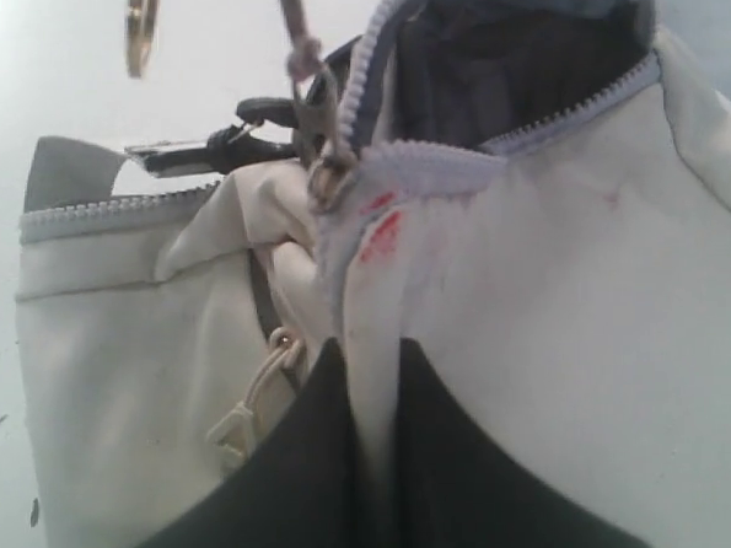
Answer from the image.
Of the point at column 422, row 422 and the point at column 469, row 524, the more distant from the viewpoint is the point at column 422, row 422.
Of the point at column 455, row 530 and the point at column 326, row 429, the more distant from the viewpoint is the point at column 326, row 429.
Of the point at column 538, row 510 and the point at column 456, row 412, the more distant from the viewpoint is the point at column 456, row 412.
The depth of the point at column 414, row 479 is 75 mm.
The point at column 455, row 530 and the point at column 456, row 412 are 28 mm apart.
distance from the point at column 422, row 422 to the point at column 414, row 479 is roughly 13 mm
